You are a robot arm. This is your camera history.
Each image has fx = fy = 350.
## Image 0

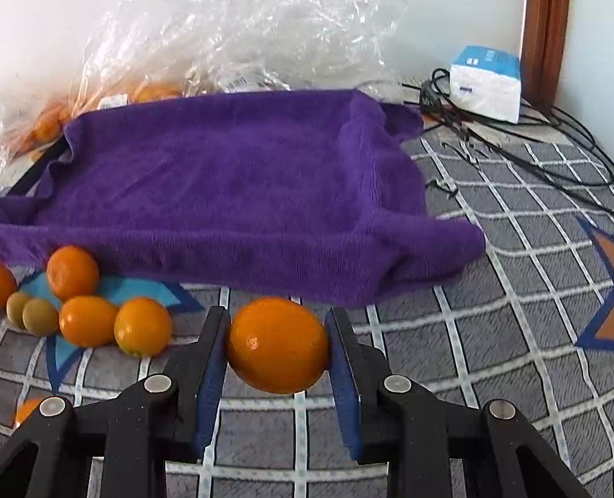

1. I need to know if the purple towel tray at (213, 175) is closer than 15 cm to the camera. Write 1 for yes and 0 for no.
0
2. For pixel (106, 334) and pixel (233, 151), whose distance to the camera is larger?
pixel (233, 151)
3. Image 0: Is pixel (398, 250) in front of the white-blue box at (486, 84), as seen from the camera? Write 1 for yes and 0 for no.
1
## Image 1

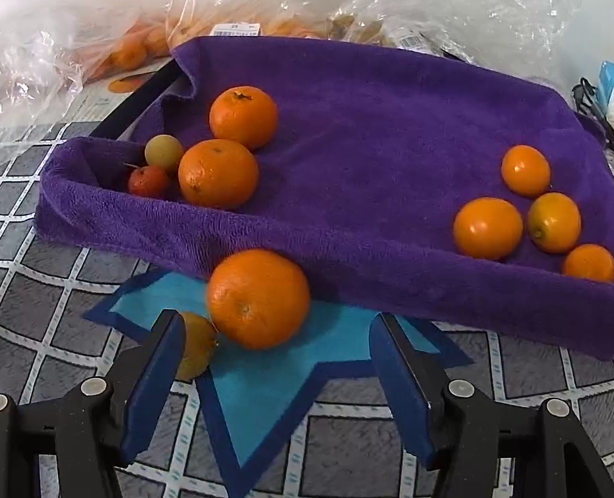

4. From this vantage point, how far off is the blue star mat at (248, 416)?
12.5 cm
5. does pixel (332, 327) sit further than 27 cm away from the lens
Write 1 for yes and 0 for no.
0
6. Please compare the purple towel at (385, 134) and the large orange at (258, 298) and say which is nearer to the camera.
the large orange
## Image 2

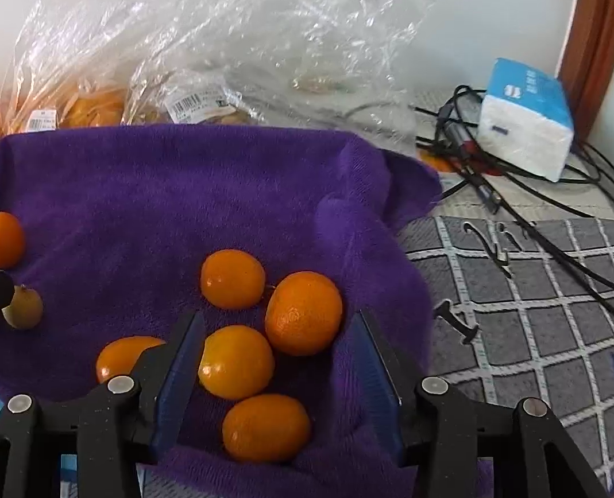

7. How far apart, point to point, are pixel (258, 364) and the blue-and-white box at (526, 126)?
27.6 cm
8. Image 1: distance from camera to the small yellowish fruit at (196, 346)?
12.7 cm
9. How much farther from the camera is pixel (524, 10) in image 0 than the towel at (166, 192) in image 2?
15.8 cm
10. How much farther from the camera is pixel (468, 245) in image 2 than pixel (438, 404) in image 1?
14.0 cm
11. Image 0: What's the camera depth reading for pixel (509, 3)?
39.0 cm
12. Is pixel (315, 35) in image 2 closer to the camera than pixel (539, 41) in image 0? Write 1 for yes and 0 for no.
1
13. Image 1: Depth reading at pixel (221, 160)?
16.5 cm
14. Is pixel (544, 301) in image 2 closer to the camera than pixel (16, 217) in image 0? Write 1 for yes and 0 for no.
1
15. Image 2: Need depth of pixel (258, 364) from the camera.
14.3 cm
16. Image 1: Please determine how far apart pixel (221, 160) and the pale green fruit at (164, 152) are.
4.8 cm
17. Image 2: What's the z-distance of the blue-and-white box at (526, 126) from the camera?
24.6 cm
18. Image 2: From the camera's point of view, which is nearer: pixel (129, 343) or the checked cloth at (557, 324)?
pixel (129, 343)
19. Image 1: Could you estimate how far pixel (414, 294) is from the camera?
14.0 cm
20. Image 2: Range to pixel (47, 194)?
23.3 cm
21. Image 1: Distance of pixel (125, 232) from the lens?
15.4 cm
